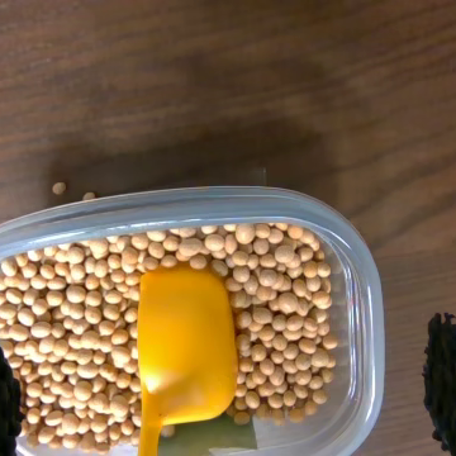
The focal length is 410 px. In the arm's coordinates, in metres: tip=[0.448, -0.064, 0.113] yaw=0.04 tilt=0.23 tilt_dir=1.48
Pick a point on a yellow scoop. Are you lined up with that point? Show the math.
Yellow scoop: pixel (188, 352)
Where the gripper would land: (201, 282)
Error right in the picture: about -0.005 m
Error up in the picture: about -0.025 m
Picture right, in the arm's axes = (cos(yaw), sin(yaw)) = (cos(0.04), sin(0.04)) = (0.999, 0.040)
Picture up, in the arm's axes = (-sin(yaw), cos(yaw)) = (-0.040, 0.999)
Move = error right * picture right + error up * picture up = -0.005 * (0.999, 0.040) + (-0.025) * (-0.040, 0.999) = (-0.004, -0.025) m
Target = tip + move = (0.448, -0.064) + (-0.004, -0.025) = (0.444, -0.089) m
Distance to move = sqrt((-0.004)^2 + (-0.025)^2) = 0.025 m
Lined up (within 0.02 m)? 0.025 >= 0.02, so no
